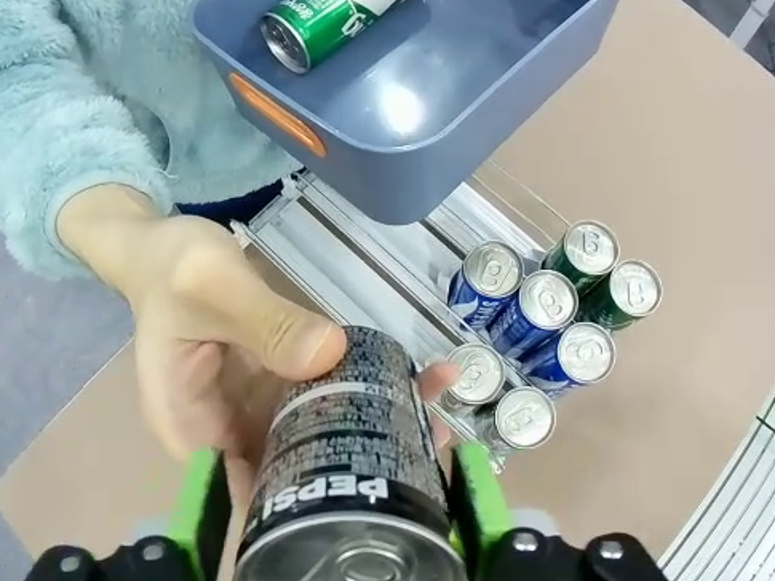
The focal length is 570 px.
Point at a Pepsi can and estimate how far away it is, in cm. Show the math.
Location: (539, 310)
Edge pixels: (513, 296), (552, 334)
Span in the image = √((552 - 513)² + (334 - 296)²) = 54 px
Actual span ≈ 4.6 cm
Depth = focal length · actual span / span in the image = 570 · 4.6 / 54 = 48.6 cm
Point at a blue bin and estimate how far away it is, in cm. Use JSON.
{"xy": [408, 109], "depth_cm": 39.9}
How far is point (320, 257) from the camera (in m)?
0.629
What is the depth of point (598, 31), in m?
0.352
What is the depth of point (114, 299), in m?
1.584
